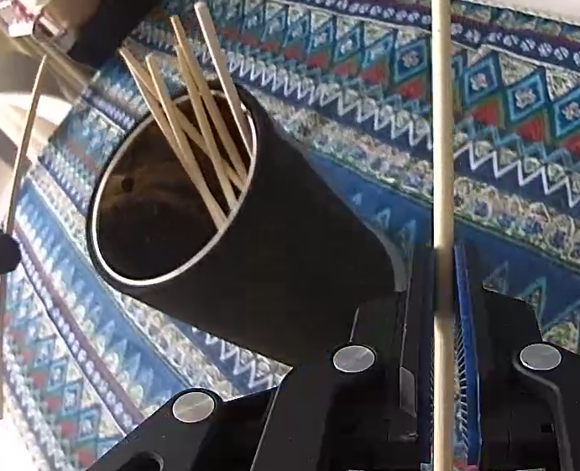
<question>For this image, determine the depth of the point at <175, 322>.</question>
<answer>42 cm, roughly.</answer>
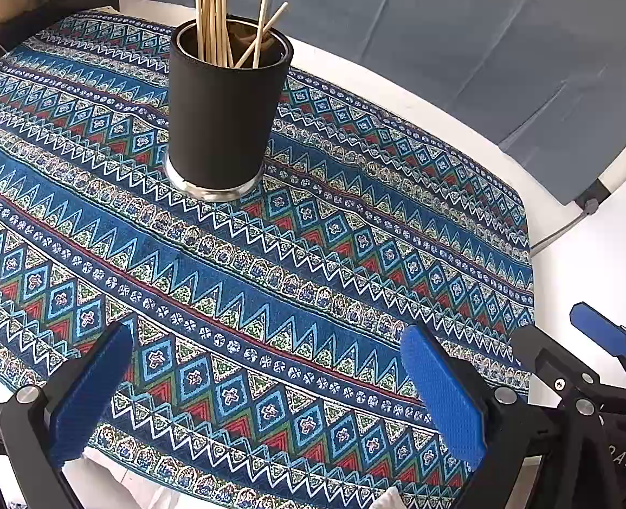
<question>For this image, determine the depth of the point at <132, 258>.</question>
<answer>29 cm, roughly.</answer>
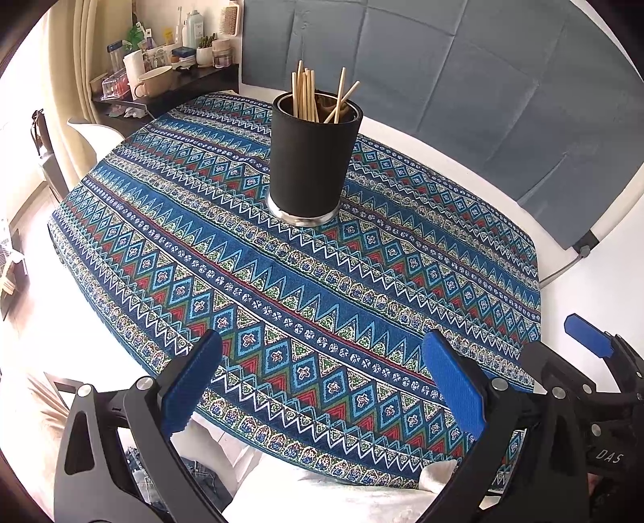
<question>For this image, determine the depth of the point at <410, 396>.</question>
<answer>26 cm, roughly.</answer>
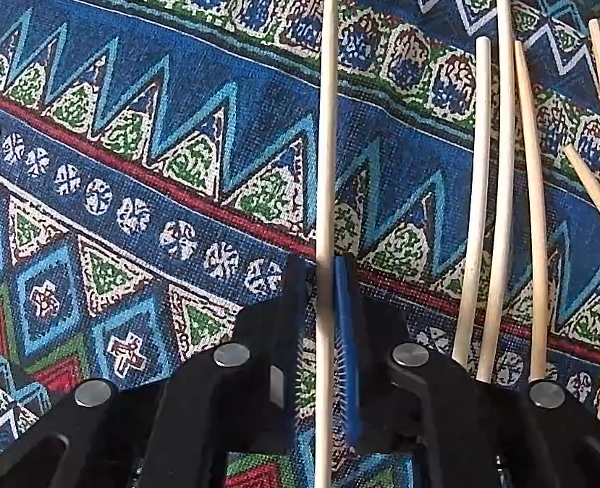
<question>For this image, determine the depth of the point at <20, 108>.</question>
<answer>14 cm, roughly.</answer>
